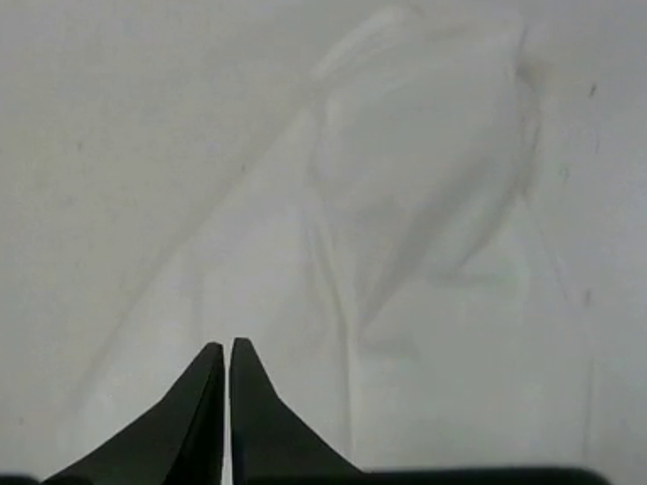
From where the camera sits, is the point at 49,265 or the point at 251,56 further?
the point at 49,265

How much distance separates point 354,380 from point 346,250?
0.054 metres

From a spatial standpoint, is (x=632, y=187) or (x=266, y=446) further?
(x=632, y=187)

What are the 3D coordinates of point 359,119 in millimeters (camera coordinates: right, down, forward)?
(15, -52, 291)

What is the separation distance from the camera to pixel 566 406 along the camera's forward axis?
0.230 meters

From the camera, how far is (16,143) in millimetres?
435

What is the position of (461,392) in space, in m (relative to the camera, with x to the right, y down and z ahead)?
(0.050, 0.055, 0.250)

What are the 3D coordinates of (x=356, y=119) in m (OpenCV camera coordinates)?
(0.013, -0.052, 0.292)

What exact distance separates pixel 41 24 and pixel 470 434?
0.379 metres

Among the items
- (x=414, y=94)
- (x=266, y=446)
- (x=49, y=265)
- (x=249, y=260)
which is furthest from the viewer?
(x=49, y=265)

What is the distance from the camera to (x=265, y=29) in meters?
0.327

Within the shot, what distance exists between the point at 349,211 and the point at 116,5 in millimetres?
217

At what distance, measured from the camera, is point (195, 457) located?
85 millimetres

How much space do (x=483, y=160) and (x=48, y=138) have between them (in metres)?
0.285

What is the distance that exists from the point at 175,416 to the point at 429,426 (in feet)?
0.569

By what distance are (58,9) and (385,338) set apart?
0.321 meters

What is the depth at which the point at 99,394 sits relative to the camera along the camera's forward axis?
0.355 meters

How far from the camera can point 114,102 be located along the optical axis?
1.258 feet

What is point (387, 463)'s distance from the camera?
0.261 m

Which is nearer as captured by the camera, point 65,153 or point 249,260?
point 249,260

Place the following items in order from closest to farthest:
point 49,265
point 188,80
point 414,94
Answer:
point 414,94 < point 188,80 < point 49,265

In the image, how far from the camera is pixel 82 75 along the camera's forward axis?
40.4 centimetres

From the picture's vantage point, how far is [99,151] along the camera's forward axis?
1.260 ft
